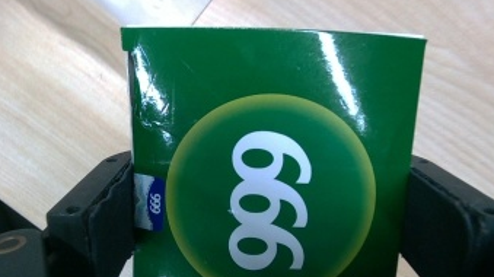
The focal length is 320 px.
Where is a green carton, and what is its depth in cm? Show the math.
Position in the image: (274, 118)
Opposite edges: (137, 174), (407, 174)
Size in the image = 407 - 137 = 270 px
Real size: about 6.9 cm
Depth = focal length * real size / size in the image = 320 * 6.9 / 270 = 8.2 cm
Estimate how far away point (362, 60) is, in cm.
7.5
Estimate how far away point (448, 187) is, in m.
0.072
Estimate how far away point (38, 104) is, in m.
0.217
